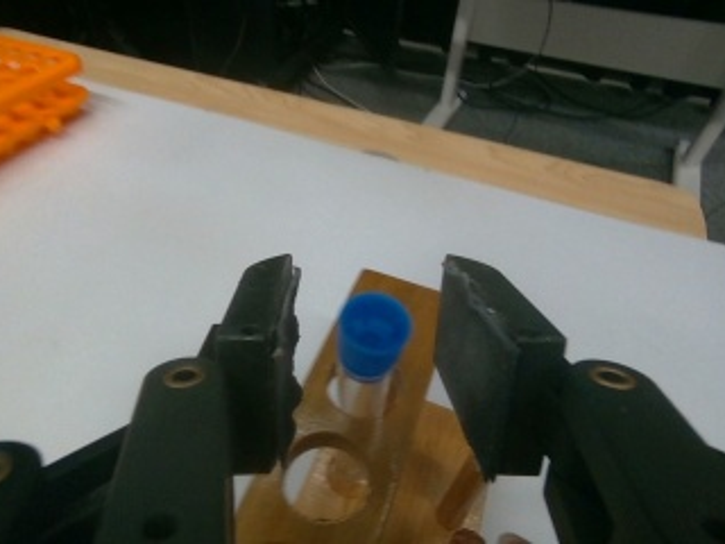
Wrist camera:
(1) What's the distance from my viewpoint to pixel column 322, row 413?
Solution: The distance between the lens and pixel column 322, row 413 is 13.6 cm.
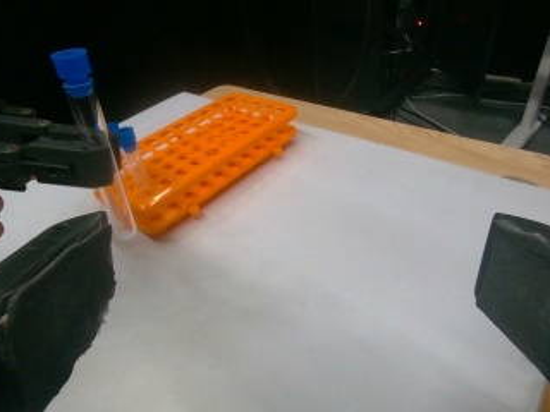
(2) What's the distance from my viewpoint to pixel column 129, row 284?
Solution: The distance between the lens and pixel column 129, row 284 is 33.1 cm.
